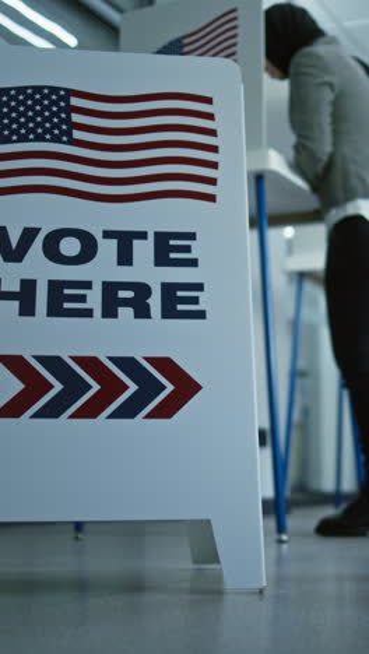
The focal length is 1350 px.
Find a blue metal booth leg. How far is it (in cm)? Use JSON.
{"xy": [270, 357], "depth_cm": 347.7}
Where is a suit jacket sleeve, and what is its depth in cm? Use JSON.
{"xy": [312, 113], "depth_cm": 358.4}
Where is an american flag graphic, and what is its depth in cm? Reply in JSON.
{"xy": [208, 39], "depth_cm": 379.2}
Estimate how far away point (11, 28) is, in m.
3.863
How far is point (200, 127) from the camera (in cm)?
254.0
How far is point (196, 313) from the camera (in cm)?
245.2
